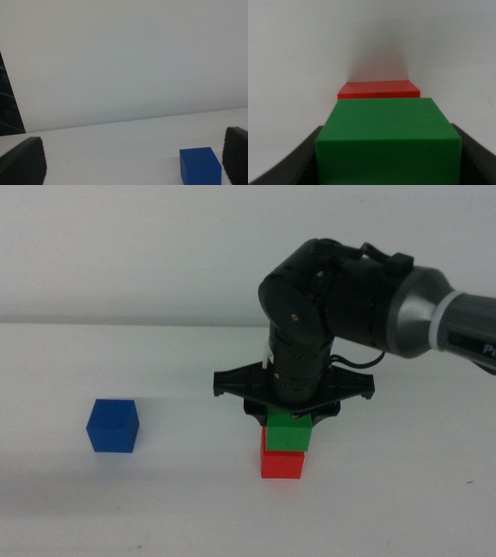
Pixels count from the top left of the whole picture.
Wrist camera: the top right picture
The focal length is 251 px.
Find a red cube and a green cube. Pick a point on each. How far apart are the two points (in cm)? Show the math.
Red cube: pixel (378, 89), depth ~ 16.4 cm
Green cube: pixel (388, 135), depth ~ 9.4 cm
Difference across the image ~ 1.7 cm
Depth difference = 16.4 - 9.4 = 7.0 cm
Straight-line distance = sqrt(difference across the image**2 + depth difference**2) = sqrt(1.7**2 + 7.0**2) = 7.2 cm
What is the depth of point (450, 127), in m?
0.107
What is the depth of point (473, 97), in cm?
20.0
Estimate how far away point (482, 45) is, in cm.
19.7
